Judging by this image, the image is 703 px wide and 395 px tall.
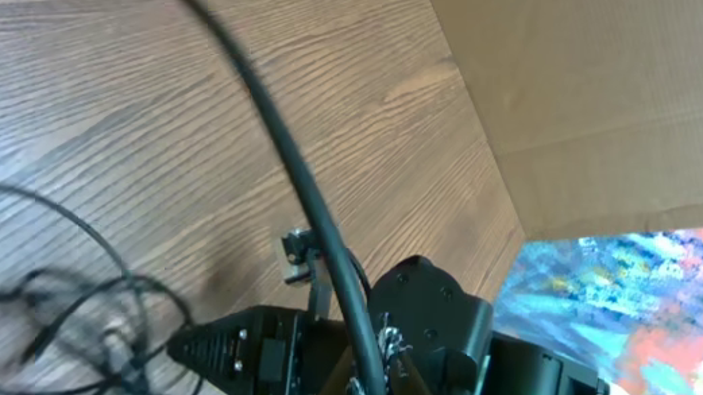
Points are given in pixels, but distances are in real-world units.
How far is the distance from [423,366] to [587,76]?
0.664 metres

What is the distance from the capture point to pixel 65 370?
344 mm

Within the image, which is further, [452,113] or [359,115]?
[452,113]

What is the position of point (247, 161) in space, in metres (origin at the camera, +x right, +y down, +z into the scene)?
(-0.111, -0.039, 0.485)

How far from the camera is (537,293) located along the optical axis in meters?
1.023

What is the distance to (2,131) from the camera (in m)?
0.345

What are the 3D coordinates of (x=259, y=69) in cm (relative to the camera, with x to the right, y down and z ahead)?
(-10.4, -14.7, 51.7)

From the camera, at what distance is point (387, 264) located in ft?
2.013

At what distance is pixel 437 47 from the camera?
800 mm

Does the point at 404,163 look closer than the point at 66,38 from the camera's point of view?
No

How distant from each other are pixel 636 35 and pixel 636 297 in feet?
1.789

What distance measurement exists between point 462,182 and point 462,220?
0.070 metres

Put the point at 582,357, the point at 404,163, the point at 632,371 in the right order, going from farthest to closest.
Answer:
the point at 582,357 > the point at 632,371 > the point at 404,163

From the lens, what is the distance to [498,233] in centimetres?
85.5

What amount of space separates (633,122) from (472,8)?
339 millimetres

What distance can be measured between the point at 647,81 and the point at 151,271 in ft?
2.457

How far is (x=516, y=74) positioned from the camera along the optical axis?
2.576 feet

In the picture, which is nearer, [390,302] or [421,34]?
[390,302]

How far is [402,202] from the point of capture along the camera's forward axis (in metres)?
0.660

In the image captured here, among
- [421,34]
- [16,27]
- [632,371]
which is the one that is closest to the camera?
[16,27]

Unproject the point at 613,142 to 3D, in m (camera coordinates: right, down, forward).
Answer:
(0.465, -0.098, 0.746)

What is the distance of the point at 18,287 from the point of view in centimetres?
33.4

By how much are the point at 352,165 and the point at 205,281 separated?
0.253 meters
